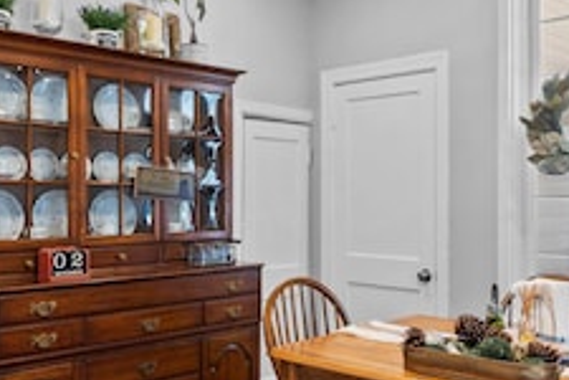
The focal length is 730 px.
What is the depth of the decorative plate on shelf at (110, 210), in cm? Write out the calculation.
Endpoints: (87, 213), (138, 213)
Actual size ≈ 24.4 cm
Size in pixels = 138 − 87 = 51 px
Distance = focal length × actual size / size in pixels = 730 × 24.4 / 51 = 349.3 cm
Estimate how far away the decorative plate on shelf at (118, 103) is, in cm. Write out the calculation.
Endpoints: (92, 110), (144, 110)
Actual size ≈ 25.2 cm
Size in pixels = 144 − 92 = 52 px
Distance = focal length × actual size / size in pixels = 730 × 25.2 / 52 = 353.8 cm
